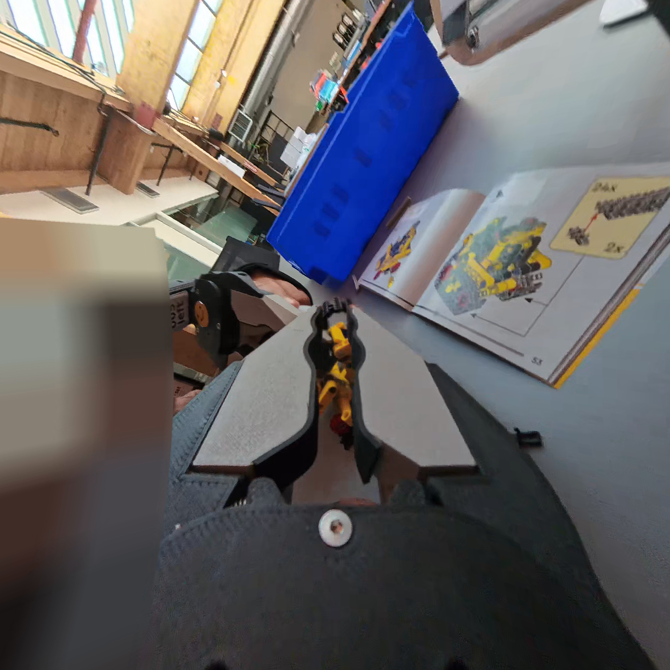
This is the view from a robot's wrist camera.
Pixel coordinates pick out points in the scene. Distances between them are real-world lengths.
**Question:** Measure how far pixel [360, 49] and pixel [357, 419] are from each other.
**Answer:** 494.6 centimetres

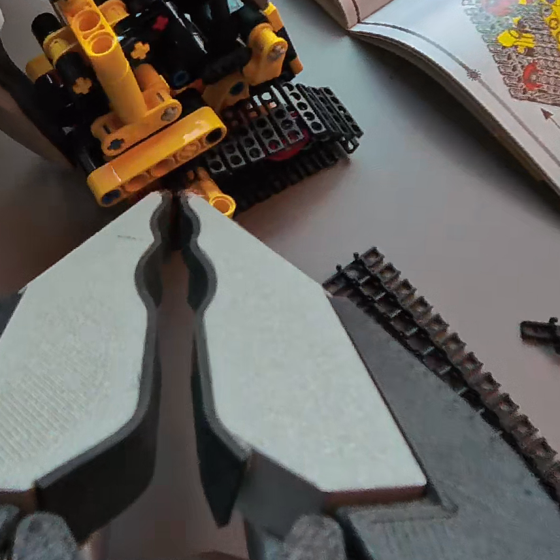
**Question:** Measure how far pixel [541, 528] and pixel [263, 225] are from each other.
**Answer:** 11.8 centimetres

